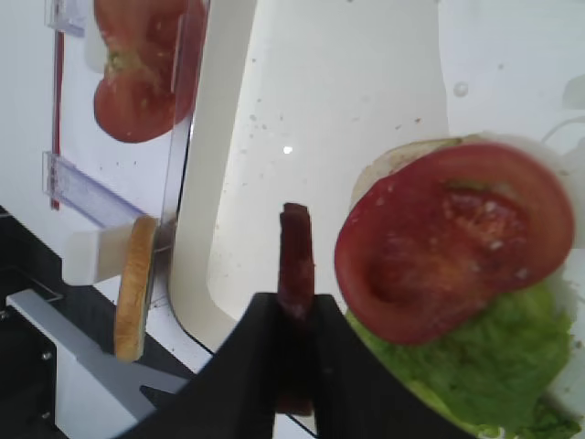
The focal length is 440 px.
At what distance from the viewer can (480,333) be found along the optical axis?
0.174 metres

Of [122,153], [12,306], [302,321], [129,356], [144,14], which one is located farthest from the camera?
[12,306]

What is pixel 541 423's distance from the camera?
17.8 centimetres

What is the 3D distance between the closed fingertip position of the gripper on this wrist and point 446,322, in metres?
0.081

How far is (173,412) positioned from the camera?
0.220 ft

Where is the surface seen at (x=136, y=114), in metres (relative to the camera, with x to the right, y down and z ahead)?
(-0.086, -0.049, 0.242)

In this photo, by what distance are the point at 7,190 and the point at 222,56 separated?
33.5 cm

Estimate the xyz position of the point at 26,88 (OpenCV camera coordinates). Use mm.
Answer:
(-231, -101, 387)

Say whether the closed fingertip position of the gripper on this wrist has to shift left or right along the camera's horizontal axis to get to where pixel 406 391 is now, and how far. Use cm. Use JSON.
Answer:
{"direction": "right", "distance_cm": 1.9}

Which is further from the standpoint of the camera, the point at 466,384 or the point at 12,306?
the point at 12,306

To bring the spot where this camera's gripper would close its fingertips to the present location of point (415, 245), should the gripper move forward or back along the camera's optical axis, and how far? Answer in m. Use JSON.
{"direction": "forward", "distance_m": 0.057}

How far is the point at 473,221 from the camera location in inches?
6.56

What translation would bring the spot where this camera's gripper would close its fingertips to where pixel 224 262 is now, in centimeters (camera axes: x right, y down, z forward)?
(-4.5, 0.3, 16.4)

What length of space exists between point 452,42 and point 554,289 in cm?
10.5

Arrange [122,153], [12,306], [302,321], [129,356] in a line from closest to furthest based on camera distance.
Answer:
[302,321], [129,356], [122,153], [12,306]

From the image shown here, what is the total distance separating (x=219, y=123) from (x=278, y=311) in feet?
0.541

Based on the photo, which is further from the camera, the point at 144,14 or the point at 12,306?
the point at 12,306

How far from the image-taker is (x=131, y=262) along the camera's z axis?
0.801 feet

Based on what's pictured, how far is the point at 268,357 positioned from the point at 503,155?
111 mm

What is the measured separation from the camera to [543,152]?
169mm

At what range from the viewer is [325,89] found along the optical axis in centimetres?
21.7

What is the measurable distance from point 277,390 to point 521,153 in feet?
0.375

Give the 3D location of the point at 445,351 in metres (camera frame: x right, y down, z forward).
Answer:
(0.061, 0.059, 0.183)

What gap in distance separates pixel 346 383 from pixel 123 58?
0.674ft

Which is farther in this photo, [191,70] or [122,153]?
[122,153]

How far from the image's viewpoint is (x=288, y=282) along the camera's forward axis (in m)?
0.109

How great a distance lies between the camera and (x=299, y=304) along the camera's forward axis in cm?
10.6
